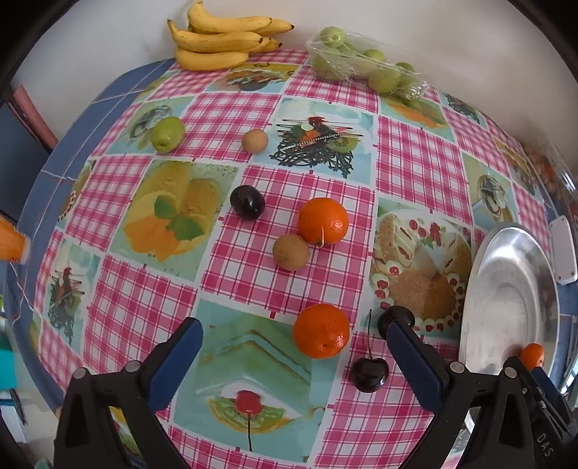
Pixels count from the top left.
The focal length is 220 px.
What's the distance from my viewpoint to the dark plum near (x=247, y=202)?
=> 15.8 centimeters
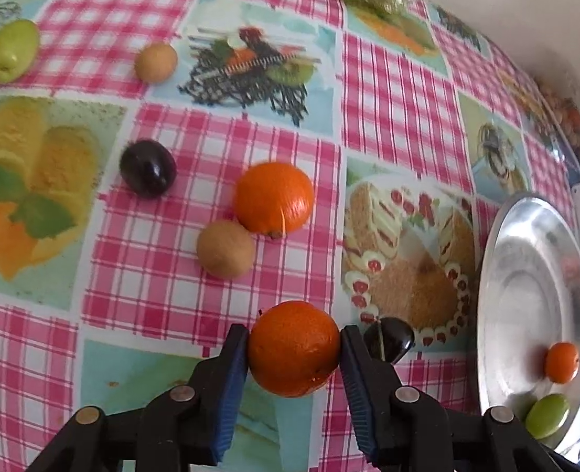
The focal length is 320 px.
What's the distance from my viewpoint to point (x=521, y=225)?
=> 22.6 centimeters
